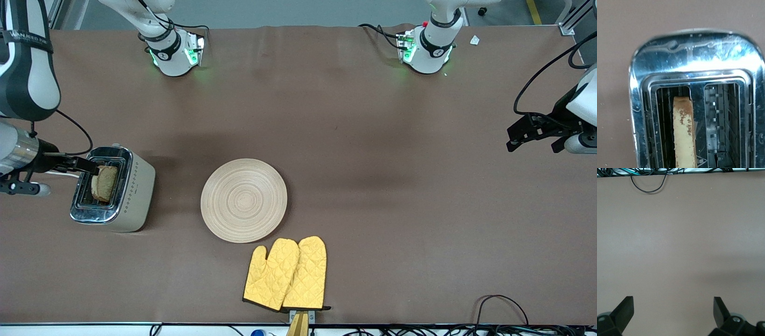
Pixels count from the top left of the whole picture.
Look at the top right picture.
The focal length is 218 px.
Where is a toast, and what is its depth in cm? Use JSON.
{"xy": [685, 148], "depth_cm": 22.1}
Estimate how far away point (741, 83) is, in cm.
23.2
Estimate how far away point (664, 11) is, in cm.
38.3
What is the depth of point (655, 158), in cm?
25.3
